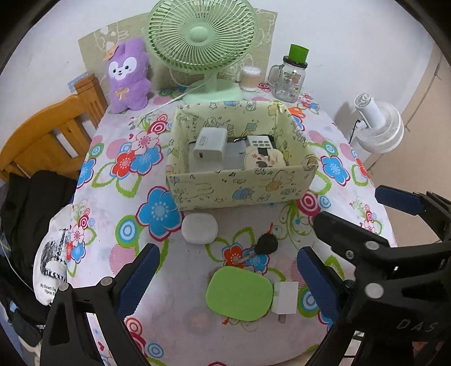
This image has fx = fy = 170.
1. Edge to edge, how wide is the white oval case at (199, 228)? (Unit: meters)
around 0.054m
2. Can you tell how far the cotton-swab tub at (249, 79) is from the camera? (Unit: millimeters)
around 427mm
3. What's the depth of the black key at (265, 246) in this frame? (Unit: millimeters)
around 247mm
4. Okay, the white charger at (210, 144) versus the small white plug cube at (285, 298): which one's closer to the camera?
the small white plug cube
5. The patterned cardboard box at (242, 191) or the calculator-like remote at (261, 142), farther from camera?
the calculator-like remote
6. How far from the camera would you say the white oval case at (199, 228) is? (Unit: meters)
around 0.244m
